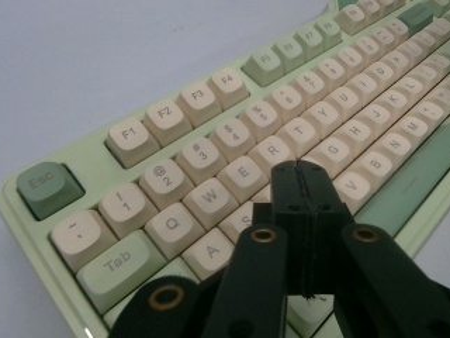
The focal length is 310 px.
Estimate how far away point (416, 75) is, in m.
0.192
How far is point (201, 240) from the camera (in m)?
0.121
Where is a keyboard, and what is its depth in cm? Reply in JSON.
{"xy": [364, 96], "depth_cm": 17.7}
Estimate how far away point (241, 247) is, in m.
0.066
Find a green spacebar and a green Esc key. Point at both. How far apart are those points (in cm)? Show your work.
Green spacebar: at (404, 192), depth ≈ 14.3 cm
Green Esc key: at (48, 186), depth ≈ 11.9 cm
Offset across the image ≈ 15.0 cm
Depth offset = 14.3 - 11.9 = 2.4 cm
Straight-line distance = sqrt(offset across the image^2 + depth offset^2) = sqrt(15.0^2 + 2.4^2) = 15.2 cm
